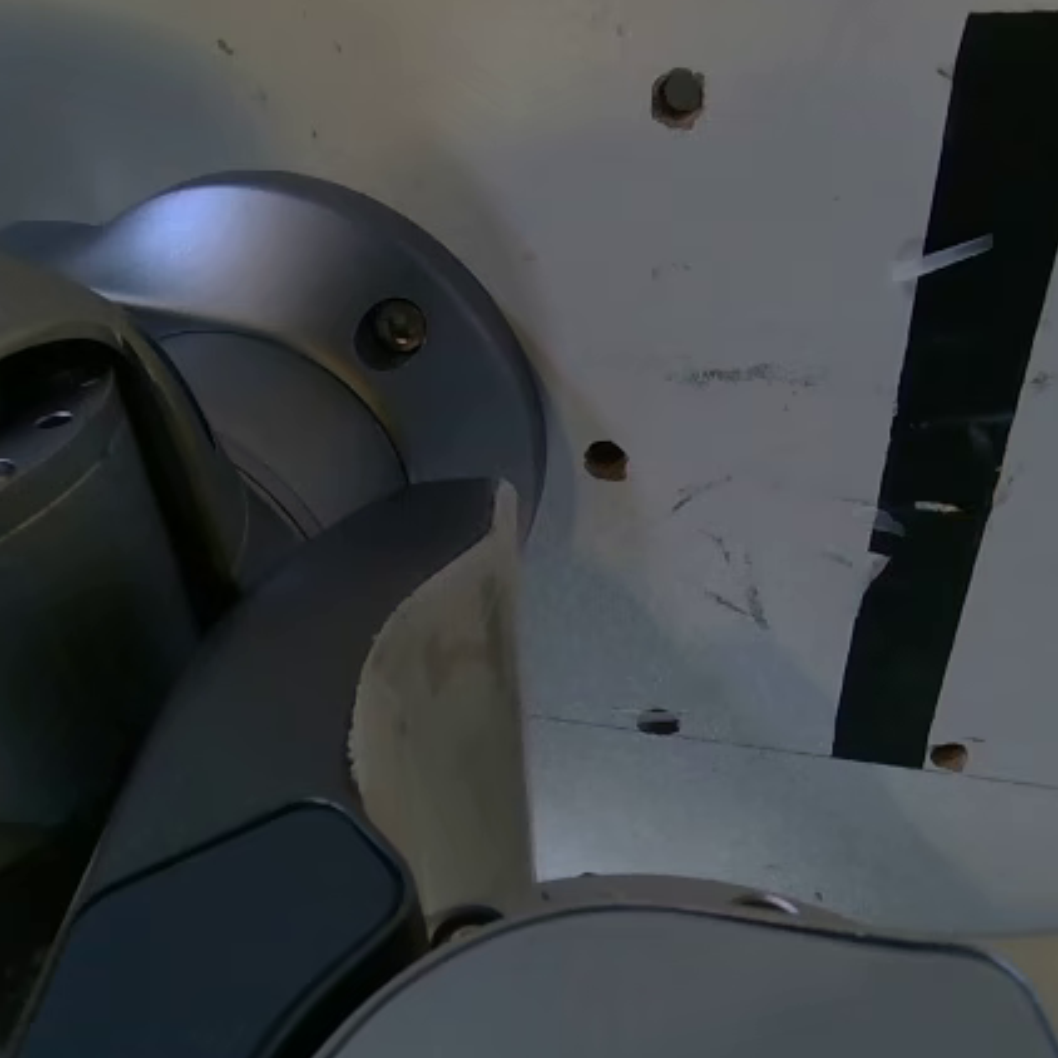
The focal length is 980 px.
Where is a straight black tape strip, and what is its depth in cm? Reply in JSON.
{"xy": [1026, 73], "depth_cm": 14.4}
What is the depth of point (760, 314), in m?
0.174
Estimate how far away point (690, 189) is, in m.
0.165
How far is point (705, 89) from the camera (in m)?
0.155
